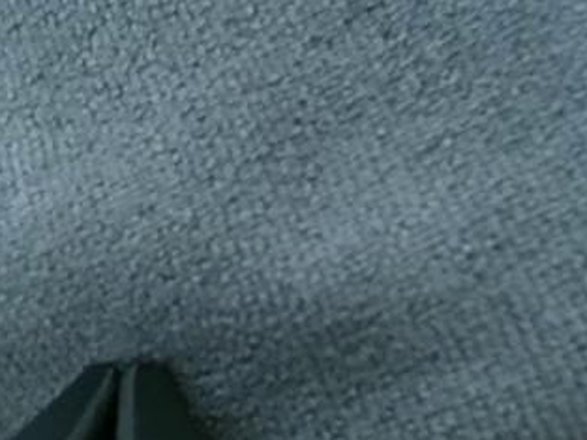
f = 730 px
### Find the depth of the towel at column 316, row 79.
about 4 inches

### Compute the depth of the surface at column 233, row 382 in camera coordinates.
about 4 inches

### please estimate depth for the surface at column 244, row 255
about 4 inches

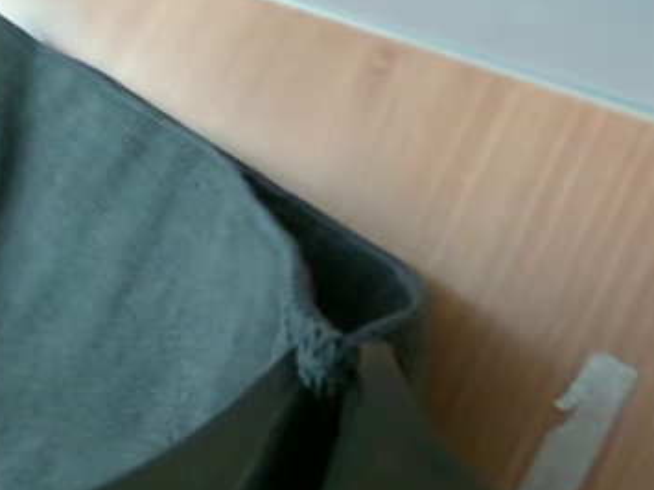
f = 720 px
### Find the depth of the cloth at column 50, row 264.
about 11 inches

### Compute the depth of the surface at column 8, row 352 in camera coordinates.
about 11 inches

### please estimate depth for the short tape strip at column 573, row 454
about 7 inches

